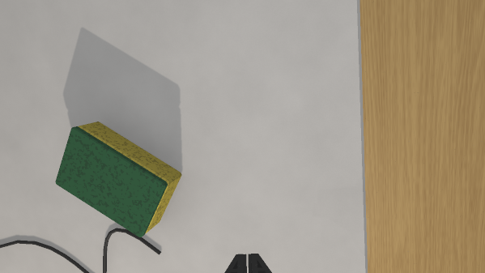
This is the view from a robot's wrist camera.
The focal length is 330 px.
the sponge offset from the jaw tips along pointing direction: 4.9 in
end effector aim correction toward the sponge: 4.3 in left, 0.4 in up
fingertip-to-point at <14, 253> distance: 14.1 in
